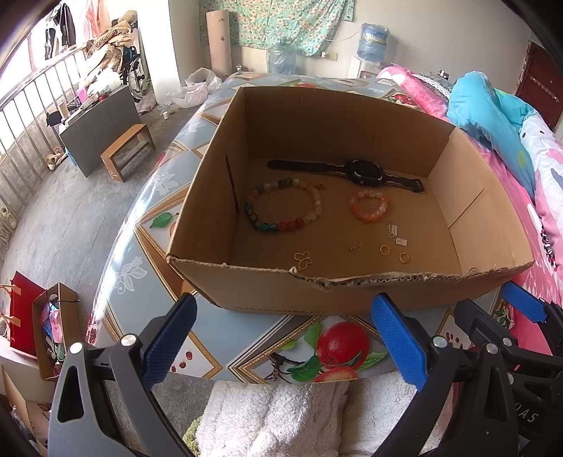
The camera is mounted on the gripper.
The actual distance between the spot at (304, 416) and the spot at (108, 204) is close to one hundred twenty-one centimetres.
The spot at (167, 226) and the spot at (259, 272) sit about nineteen centimetres from each other.
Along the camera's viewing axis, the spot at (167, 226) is twenty-three centimetres out.
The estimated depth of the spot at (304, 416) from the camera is fifteen centimetres.
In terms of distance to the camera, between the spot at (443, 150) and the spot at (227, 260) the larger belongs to the spot at (443, 150).
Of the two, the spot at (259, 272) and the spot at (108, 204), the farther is the spot at (108, 204).
